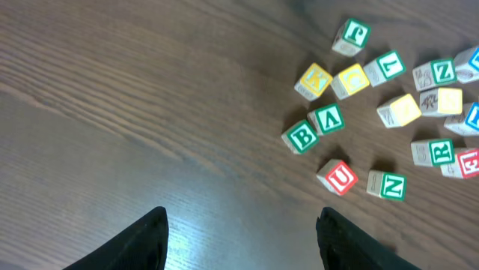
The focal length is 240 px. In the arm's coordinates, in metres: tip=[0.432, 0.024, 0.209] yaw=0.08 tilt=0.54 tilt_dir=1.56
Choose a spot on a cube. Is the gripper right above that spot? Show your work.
Cube: at (352, 38)
Spot straight below the gripper: (230, 175)
Offset right in the image ≈ 0.144 m
Offset up in the image ≈ 0.167 m
Image right, in the arm's axes = (cos(yaw), sin(yaw)) = (cos(0.08), sin(0.08)) = (0.997, 0.080)
Image up, in the arm's axes = (-sin(yaw), cos(yaw)) = (-0.080, 0.997)
Move = offset right × image right + offset up × image up = 0.144 × (0.997, 0.080) + 0.167 × (-0.080, 0.997) = (0.130, 0.178) m
New position = tip + move = (0.432, 0.024) + (0.130, 0.178) = (0.562, 0.202) m
Length of the move = √(0.130² + 0.178²) = 0.220 m
Lined up (within 0.02 m)? 0.220 ≥ 0.02, so no
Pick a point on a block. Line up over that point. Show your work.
Block: at (313, 82)
Spot straight below the gripper: (230, 175)
Offset right in the image ≈ 0.095 m
Offset up in the image ≈ 0.112 m
Image right, in the arm's axes = (cos(yaw), sin(yaw)) = (cos(0.08), sin(0.08)) = (0.997, 0.080)
Image up, in the arm's axes = (-sin(yaw), cos(yaw)) = (-0.080, 0.997)
Move = offset right × image right + offset up × image up = 0.095 × (0.997, 0.080) + 0.112 × (-0.080, 0.997) = (0.086, 0.119) m
New position = tip + move = (0.432, 0.024) + (0.086, 0.119) = (0.518, 0.143) m
Length of the move = √(0.086² + 0.119²) = 0.147 m
Lined up before moving (within 0.02 m)? 0.147 ≥ 0.02, so no
